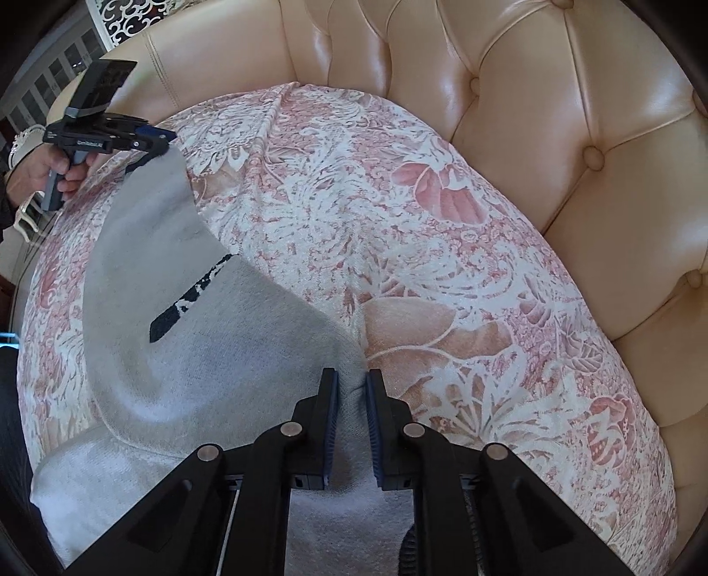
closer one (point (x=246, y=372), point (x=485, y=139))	point (x=246, y=372)
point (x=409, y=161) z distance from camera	0.184m
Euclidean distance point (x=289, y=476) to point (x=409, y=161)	0.208m
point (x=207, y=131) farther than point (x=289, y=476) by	0.176m
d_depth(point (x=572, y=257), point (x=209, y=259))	0.026m
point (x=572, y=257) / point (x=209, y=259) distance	0.277m
